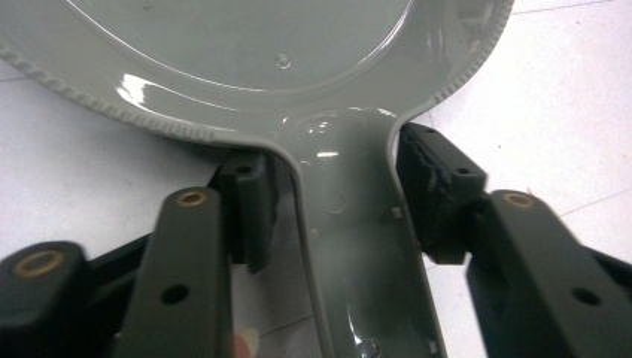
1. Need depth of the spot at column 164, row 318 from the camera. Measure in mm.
Approximately 46 mm.
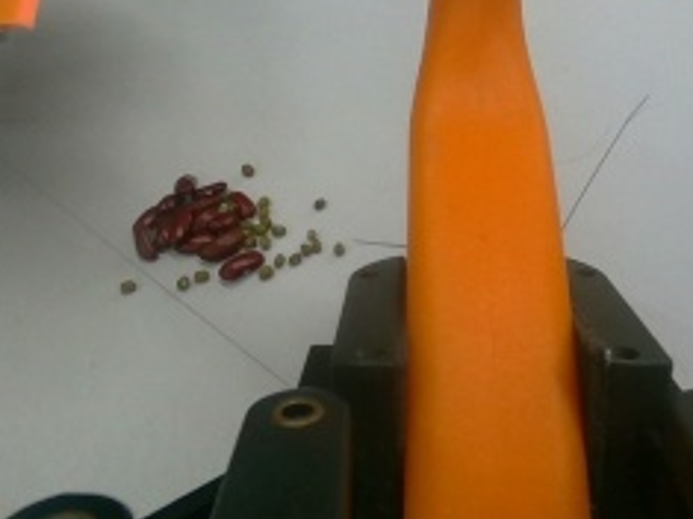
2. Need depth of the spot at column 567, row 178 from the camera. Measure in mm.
Approximately 256 mm.
